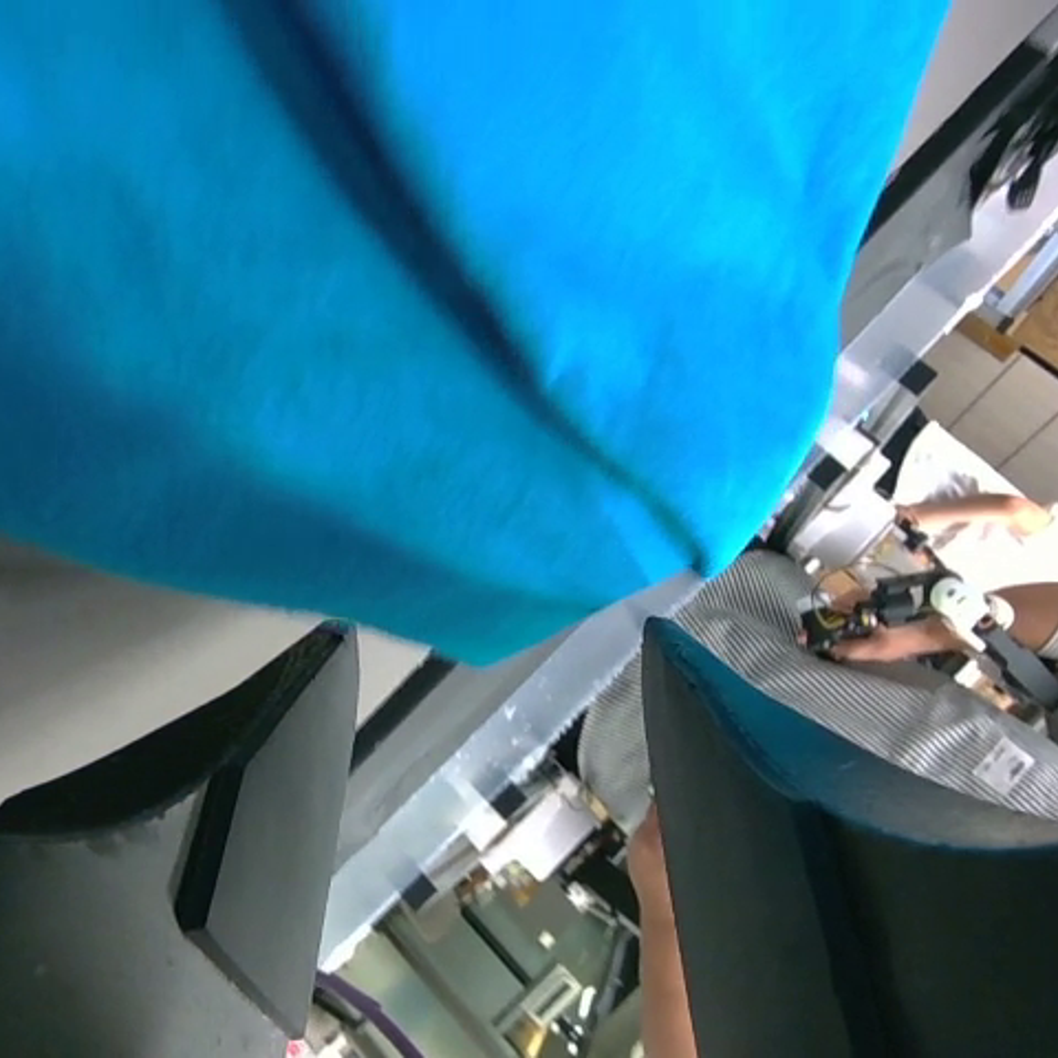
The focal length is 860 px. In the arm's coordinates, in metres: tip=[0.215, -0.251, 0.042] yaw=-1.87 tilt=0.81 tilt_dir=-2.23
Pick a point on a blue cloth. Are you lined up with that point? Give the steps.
Blue cloth: pixel (580, 219)
Where the gripper would land if lowered straight down: (370, 516)
Error right in the image ≈ 0.025 m
Error up in the image ≈ 0.072 m
Image right, in the arm's axes = (cos(yaw), sin(yaw)) = (cos(-1.87), sin(-1.87)) = (-0.295, -0.956)
Image up, in the arm's axes = (-sin(yaw), cos(yaw)) = (0.956, -0.295)
Move = error right × image right + error up × image up = 0.025 × (-0.295, -0.956) + 0.072 × (0.956, -0.295) = (0.061, -0.045) m
New position = tip + move = (0.215, -0.251) + (0.061, -0.045) = (0.276, -0.296) m
Length of the move = √(0.061² + (-0.045)²) = 0.076 m
Lined up (within 0.02 m)? 0.076 ≥ 0.02, so no
